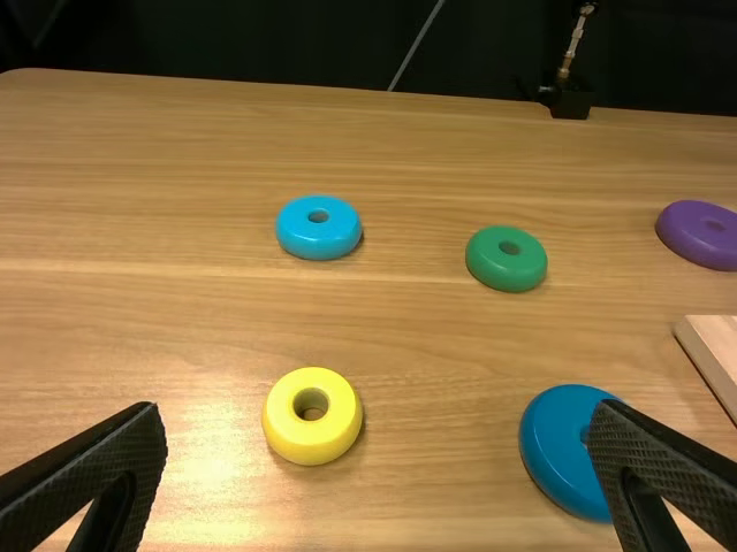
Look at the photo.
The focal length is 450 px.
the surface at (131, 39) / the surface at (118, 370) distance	517mm
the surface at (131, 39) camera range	575mm
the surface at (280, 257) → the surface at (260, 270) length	19mm
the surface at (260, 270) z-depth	311mm
